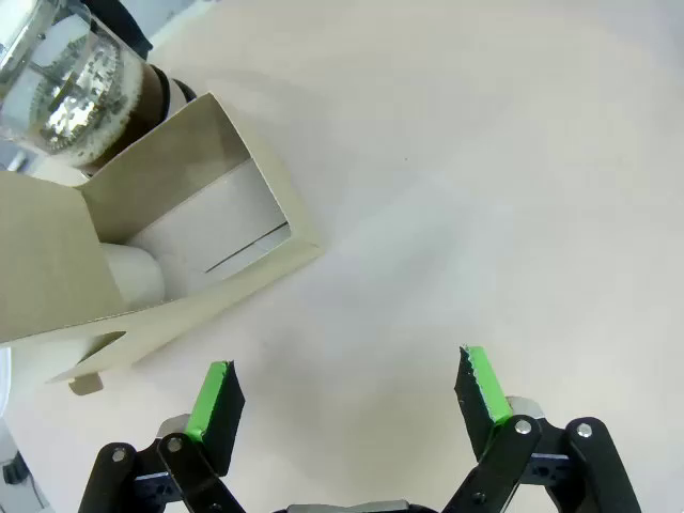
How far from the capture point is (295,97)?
255 mm

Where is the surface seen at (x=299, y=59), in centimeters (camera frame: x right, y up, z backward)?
(-3.1, 14.9, -25.8)

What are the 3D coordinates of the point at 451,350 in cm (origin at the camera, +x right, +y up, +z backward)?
(6.8, -5.5, -23.0)

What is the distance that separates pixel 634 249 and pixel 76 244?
33.4cm

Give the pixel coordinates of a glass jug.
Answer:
(70, 80)

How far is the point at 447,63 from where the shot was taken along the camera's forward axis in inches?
9.58

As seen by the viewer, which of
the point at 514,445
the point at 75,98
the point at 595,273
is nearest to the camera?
the point at 514,445

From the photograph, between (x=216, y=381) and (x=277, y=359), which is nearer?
(x=216, y=381)

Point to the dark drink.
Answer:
(153, 93)

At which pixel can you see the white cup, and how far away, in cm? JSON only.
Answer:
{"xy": [135, 274], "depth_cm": 21.9}

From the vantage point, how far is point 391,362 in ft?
0.769

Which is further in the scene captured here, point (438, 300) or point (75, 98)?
point (438, 300)

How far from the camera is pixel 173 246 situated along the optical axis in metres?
0.259

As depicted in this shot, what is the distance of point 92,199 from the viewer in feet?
0.618

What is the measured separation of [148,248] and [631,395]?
367mm

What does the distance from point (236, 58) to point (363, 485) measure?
32.5 centimetres

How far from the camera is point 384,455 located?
23.0 cm

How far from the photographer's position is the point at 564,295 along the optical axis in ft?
0.730

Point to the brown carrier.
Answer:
[262, 187]

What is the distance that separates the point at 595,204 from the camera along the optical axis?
223 mm

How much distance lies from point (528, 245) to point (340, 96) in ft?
0.526

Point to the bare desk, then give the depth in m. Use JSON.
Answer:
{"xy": [481, 160], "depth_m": 0.236}
